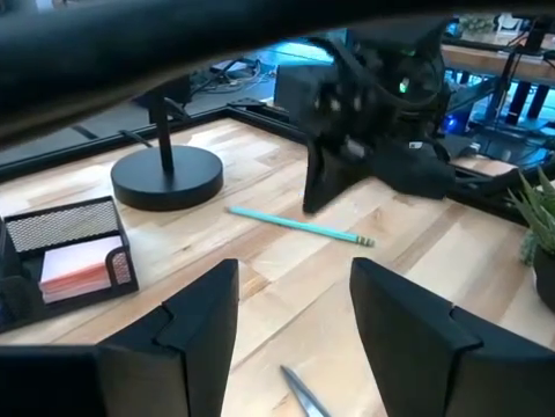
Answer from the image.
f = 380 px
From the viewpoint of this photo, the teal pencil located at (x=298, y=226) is 17.7 in away.
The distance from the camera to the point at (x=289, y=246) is 16.5 in.
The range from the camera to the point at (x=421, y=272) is 15.4 in.
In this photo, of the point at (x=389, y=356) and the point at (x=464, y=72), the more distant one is the point at (x=464, y=72).
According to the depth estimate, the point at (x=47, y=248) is 15.0 in from the camera.
